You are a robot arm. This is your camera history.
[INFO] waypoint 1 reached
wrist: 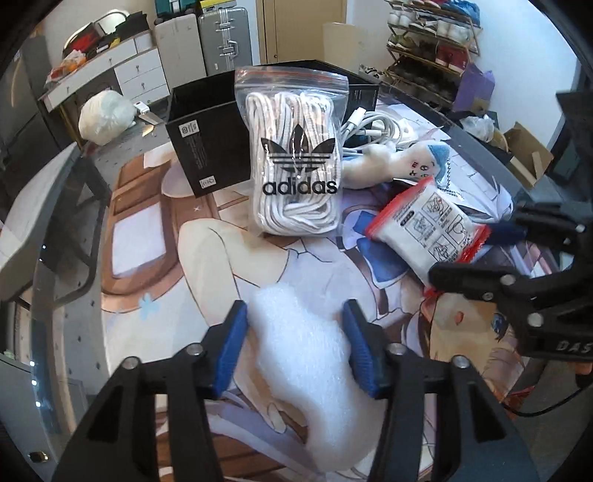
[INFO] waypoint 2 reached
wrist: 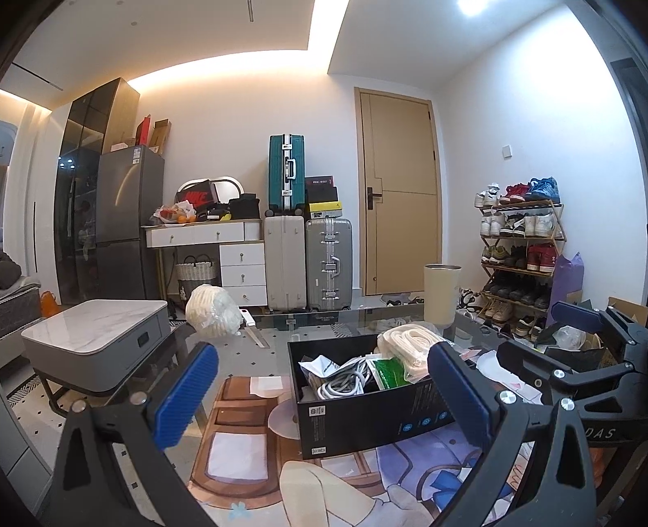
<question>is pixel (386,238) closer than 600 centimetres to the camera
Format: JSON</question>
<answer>{"result": true}</answer>
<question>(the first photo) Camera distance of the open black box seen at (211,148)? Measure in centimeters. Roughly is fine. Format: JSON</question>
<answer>{"result_cm": 15}</answer>
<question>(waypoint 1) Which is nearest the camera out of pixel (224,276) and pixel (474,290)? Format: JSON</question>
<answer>{"result": "pixel (474,290)"}</answer>
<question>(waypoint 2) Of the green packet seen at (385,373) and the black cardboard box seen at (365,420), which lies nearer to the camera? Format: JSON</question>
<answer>{"result": "black cardboard box"}</answer>
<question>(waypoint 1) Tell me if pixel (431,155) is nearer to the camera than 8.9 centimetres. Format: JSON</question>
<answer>{"result": false}</answer>
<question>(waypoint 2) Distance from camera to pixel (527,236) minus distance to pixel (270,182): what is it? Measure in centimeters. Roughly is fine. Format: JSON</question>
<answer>{"result_cm": -60}</answer>
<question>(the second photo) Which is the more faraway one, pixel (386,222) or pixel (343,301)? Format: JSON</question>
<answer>{"result": "pixel (386,222)"}</answer>
